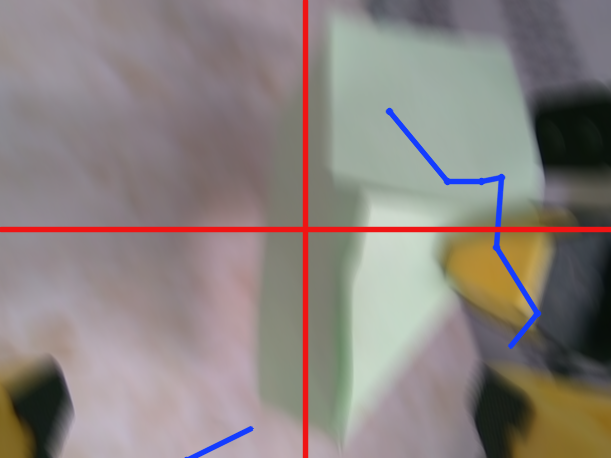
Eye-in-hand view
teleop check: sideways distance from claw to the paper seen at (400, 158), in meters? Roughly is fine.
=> 0.06 right
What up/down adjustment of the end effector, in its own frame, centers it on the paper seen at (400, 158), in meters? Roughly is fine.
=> 0.02 up
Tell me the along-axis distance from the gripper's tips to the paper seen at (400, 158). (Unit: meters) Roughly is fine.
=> 0.11
